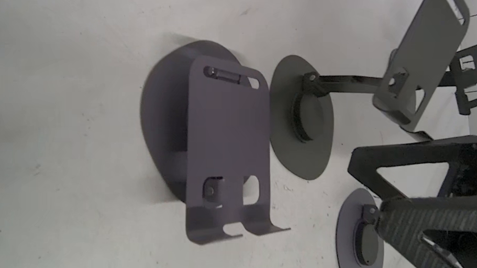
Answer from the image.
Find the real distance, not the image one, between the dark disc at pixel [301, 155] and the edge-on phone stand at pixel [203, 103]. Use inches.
4.5 in
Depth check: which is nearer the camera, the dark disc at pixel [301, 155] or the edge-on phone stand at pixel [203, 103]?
The edge-on phone stand
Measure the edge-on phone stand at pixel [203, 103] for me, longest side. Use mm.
97 mm
